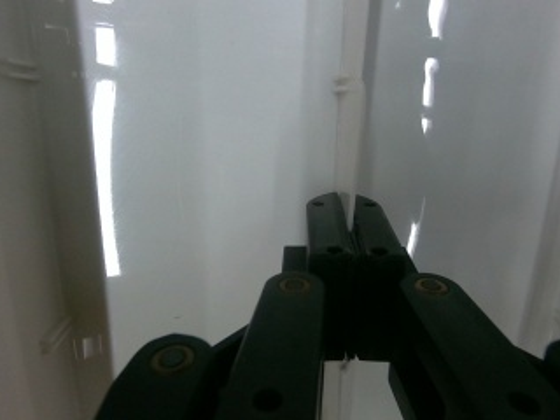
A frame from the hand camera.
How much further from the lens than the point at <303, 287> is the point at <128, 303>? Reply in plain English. My estimate is 10.7 centimeters.
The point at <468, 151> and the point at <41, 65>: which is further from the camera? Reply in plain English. Farther: the point at <468, 151>
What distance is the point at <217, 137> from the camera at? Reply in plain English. The depth is 16.7 centimeters.
